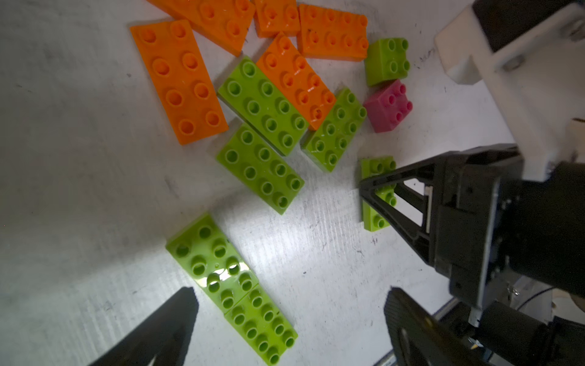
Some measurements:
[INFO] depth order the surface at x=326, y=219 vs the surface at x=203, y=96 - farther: The surface at x=326, y=219
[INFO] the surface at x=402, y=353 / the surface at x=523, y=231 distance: 8.4 cm
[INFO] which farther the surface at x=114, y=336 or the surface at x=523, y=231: The surface at x=114, y=336
